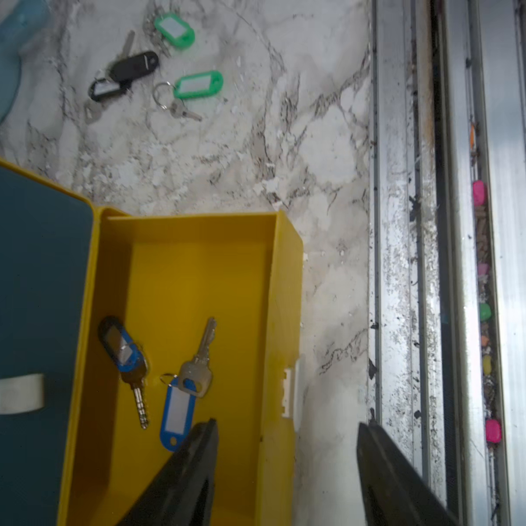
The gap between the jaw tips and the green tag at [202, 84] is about 10.3 inches.
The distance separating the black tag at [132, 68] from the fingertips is 12.5 inches.
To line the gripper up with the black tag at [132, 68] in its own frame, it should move 5.5 inches to the left and 4.7 inches up.
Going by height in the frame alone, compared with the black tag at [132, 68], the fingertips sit lower.
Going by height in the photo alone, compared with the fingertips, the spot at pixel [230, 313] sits higher.
